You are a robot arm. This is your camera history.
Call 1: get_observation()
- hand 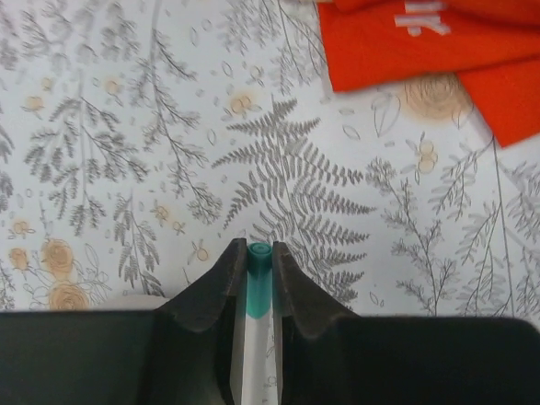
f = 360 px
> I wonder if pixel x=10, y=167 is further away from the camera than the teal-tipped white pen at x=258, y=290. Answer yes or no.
yes
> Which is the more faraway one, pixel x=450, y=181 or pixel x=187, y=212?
pixel x=187, y=212
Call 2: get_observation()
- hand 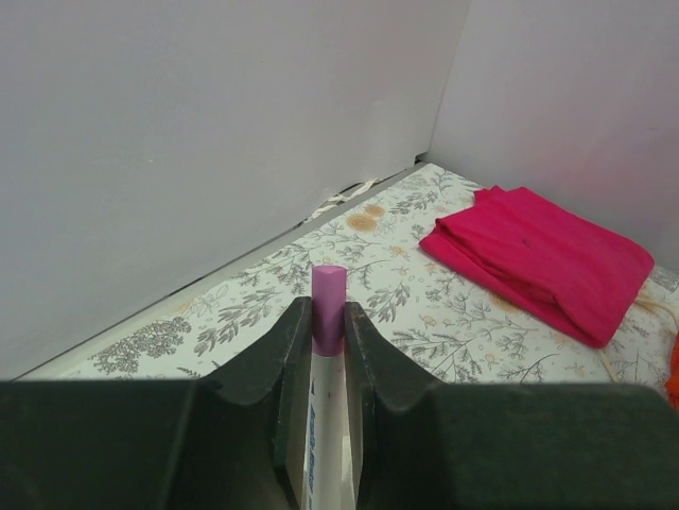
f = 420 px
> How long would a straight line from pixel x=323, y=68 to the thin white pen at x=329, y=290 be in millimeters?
roughly 394 mm
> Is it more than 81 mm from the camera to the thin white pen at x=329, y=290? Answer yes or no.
yes
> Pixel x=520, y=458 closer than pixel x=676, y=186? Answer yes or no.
yes
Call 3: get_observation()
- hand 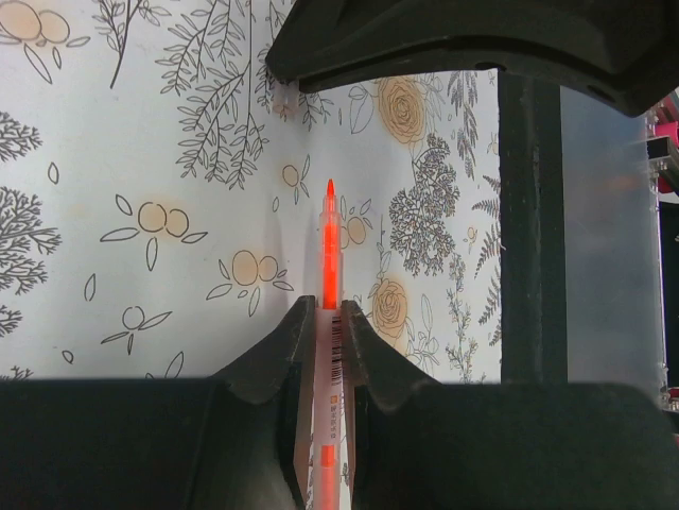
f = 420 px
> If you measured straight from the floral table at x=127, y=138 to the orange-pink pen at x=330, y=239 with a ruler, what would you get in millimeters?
roughly 72 mm
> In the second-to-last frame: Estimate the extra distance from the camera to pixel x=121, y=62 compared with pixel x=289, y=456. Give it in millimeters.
roughly 221 mm
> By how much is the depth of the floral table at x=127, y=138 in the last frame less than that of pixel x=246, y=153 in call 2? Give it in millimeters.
308 mm
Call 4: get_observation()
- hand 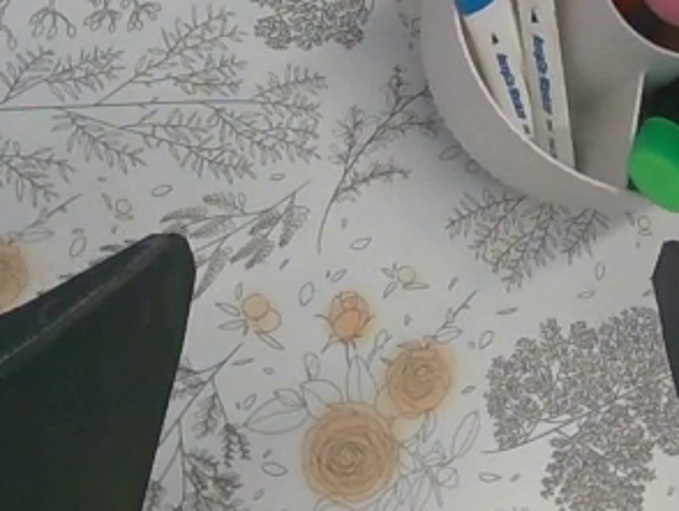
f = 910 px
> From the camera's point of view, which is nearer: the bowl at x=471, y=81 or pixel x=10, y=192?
the bowl at x=471, y=81
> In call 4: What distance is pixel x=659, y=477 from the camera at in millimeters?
roughly 396 mm
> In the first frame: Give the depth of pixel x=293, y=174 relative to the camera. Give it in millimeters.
roughly 239 mm
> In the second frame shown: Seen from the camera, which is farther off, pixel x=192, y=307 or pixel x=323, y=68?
pixel x=323, y=68
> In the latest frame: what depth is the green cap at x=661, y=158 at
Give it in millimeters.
roughly 282 mm
